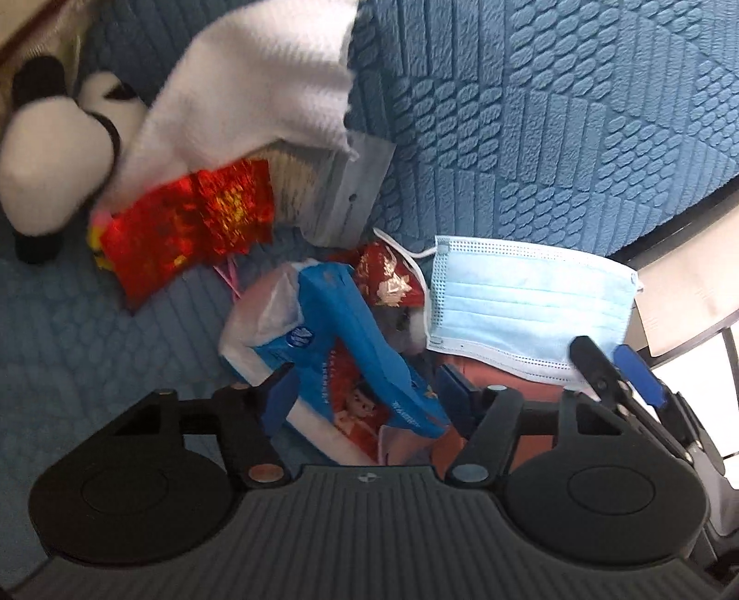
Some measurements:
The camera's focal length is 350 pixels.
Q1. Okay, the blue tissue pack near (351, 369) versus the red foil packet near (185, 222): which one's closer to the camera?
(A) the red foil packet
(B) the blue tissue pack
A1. A

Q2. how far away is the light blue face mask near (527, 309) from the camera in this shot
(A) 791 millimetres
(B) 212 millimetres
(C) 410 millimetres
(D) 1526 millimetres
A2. B

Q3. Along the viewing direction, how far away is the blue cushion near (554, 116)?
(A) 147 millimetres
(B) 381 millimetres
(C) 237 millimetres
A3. A

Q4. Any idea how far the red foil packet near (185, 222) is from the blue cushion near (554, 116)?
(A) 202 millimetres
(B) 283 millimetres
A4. A

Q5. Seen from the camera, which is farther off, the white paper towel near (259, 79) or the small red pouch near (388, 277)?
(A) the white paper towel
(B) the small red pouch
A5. B

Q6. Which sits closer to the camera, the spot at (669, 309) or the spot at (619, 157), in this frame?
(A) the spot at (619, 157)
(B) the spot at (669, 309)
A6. A

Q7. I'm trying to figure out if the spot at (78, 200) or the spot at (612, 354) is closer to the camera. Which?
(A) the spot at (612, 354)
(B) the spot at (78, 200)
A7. B

